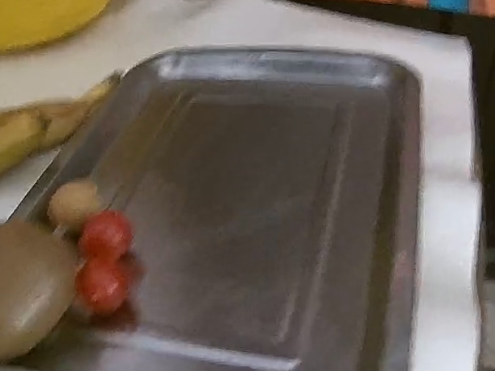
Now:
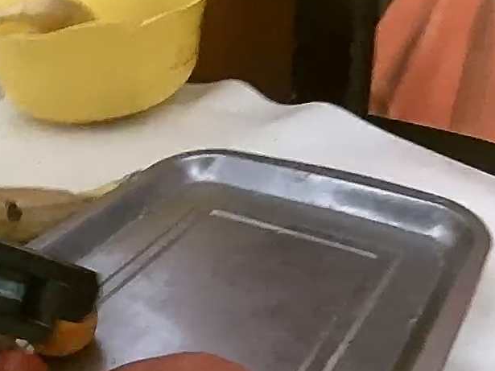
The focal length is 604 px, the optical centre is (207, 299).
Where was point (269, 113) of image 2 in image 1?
[191, 6]
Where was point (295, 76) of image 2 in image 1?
out of view
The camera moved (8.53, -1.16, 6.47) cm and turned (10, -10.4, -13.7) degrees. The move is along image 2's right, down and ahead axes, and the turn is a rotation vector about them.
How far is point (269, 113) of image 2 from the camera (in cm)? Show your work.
Match in image 1: (191, 6)
Lens distortion: too large to triangulate
Estimated depth: about 48.6 cm
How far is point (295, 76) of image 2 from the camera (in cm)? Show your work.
Match in image 1: out of view, so can't triangulate
Estimated depth: about 74.8 cm
